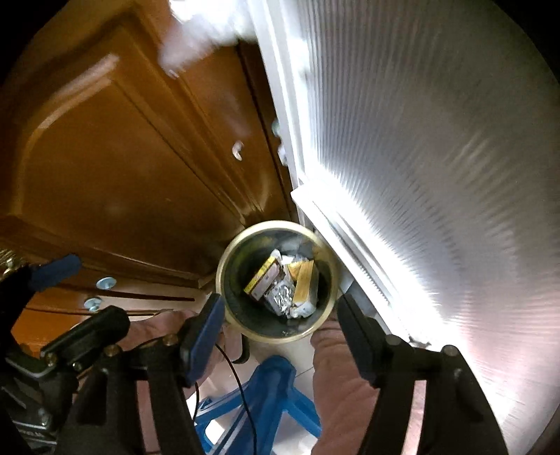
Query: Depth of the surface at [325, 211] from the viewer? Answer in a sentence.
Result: The surface at [325, 211] appears at a camera distance of 23.8 cm.
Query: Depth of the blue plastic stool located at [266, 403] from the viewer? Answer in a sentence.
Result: The blue plastic stool located at [266, 403] appears at a camera distance of 37.9 cm.
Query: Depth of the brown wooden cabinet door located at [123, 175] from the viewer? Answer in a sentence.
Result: The brown wooden cabinet door located at [123, 175] appears at a camera distance of 16.7 cm.
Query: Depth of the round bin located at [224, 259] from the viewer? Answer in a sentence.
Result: The round bin located at [224, 259] appears at a camera distance of 42.6 cm.
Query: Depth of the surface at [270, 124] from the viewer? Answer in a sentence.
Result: The surface at [270, 124] appears at a camera distance of 23.4 cm.
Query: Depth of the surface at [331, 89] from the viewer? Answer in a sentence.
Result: The surface at [331, 89] appears at a camera distance of 10.4 cm.
